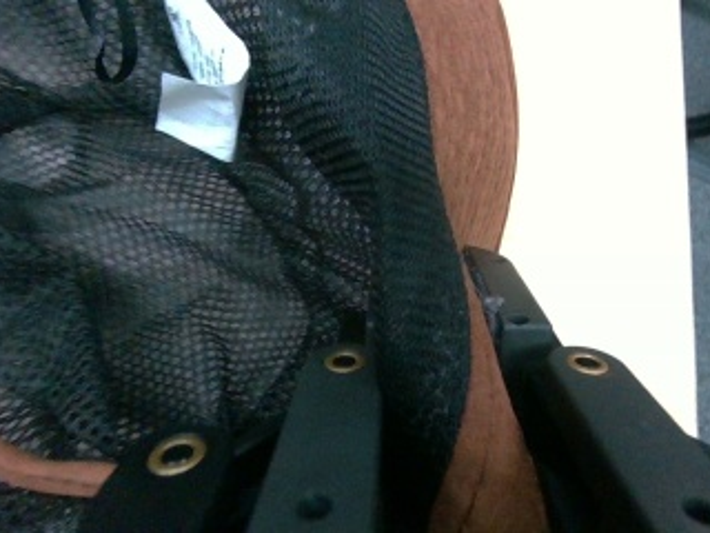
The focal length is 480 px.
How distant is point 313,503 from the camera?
0.170 ft

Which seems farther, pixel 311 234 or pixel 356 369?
pixel 311 234

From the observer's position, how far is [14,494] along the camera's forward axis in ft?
0.337

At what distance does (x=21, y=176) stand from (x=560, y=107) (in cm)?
22.7

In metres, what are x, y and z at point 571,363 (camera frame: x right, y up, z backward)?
(0.033, -0.015, -0.071)

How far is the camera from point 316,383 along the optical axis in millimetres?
74

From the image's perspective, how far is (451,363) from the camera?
0.231 ft

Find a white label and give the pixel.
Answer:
(203, 94)

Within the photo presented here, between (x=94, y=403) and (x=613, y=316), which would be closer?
(x=94, y=403)

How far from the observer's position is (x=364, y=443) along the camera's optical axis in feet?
0.196

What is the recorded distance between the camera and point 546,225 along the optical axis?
199mm

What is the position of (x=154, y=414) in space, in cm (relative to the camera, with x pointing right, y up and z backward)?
(-5.0, -3.7, -12.4)

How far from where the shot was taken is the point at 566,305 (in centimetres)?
18.2

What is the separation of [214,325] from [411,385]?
8.7cm

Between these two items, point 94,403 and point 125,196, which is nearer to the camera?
point 94,403

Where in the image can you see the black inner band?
(420, 334)

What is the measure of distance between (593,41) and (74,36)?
254mm

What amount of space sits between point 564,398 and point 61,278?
0.138 meters

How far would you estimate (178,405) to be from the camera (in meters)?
0.126
